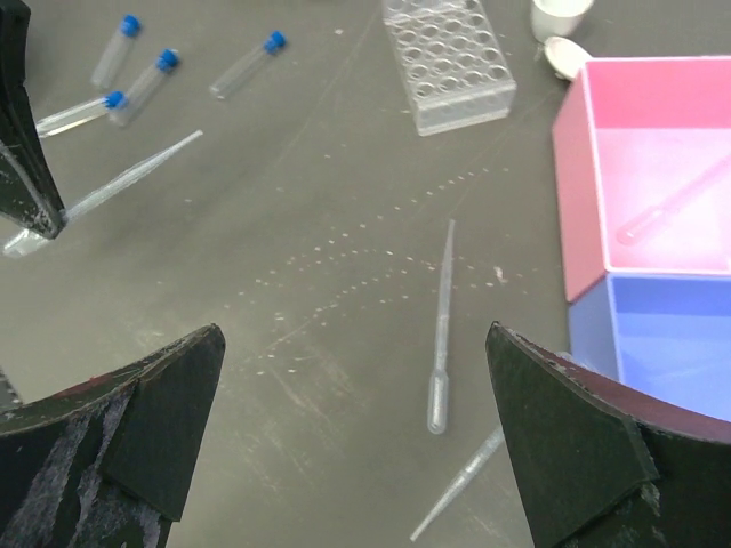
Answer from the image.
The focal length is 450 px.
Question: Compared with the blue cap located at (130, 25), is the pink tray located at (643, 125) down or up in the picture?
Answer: down

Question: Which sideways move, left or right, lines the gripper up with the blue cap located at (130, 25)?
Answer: left

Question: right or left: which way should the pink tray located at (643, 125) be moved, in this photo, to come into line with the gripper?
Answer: left

